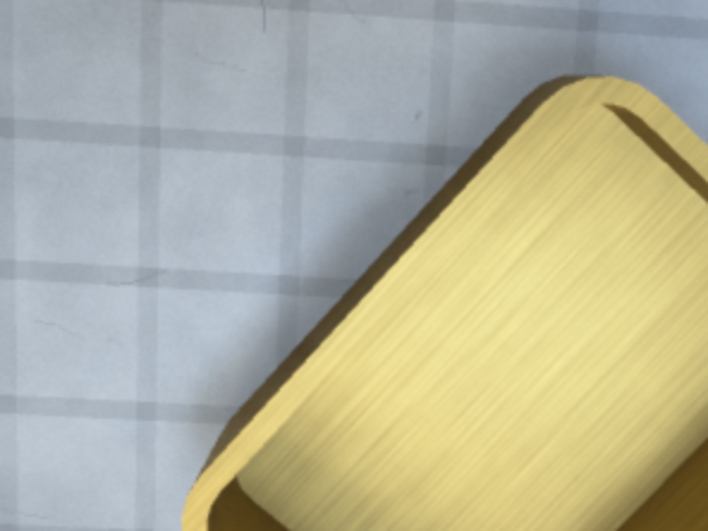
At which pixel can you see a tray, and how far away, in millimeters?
(534, 422), 288 millimeters

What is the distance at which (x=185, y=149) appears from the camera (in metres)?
0.283

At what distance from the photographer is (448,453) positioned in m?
0.291

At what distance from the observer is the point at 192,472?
29.9 cm

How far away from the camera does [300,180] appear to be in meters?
0.283

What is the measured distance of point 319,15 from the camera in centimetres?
27.5

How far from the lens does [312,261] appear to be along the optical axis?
287 millimetres
